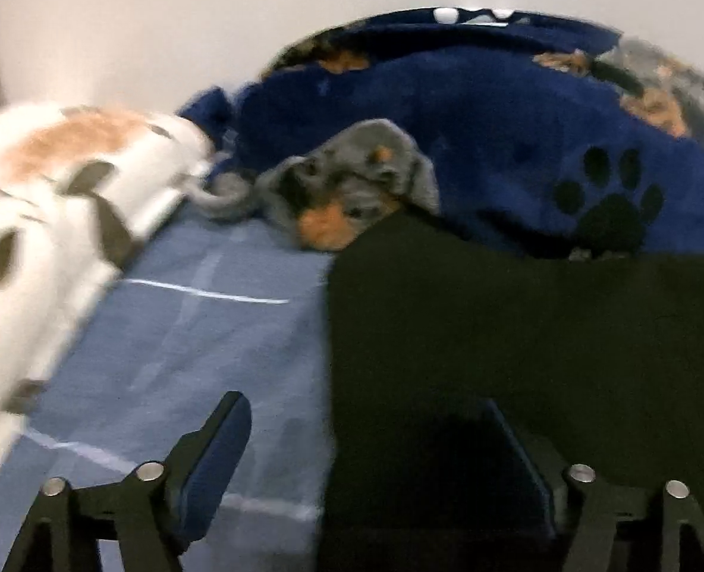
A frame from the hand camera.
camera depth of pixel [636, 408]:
11 cm.
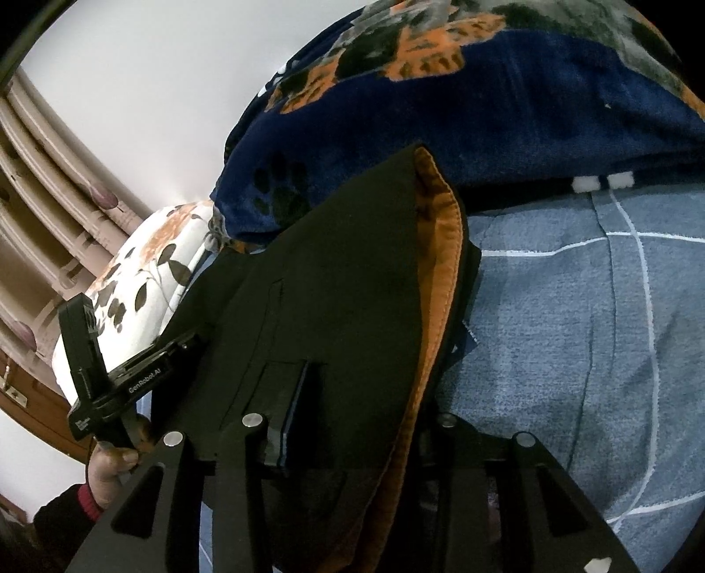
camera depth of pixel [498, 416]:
9 cm.
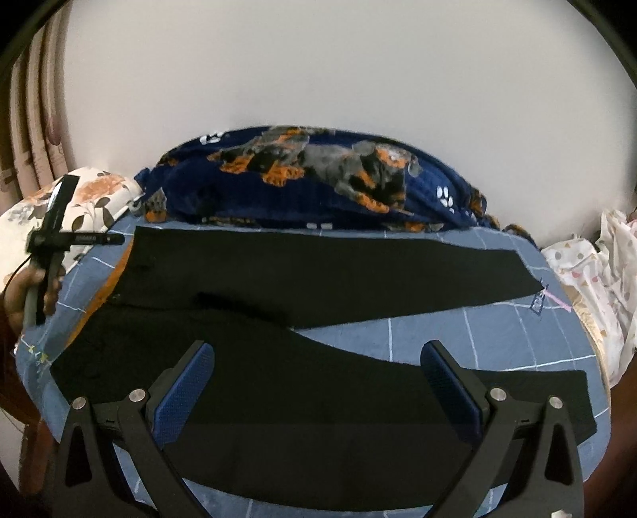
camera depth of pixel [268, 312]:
30 cm.
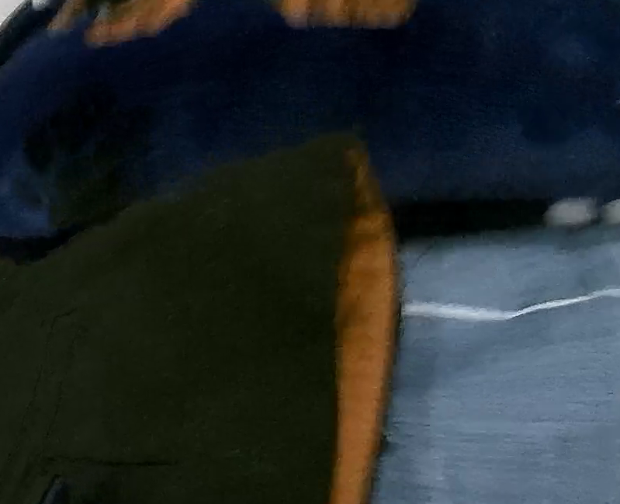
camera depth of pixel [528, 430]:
12 cm.
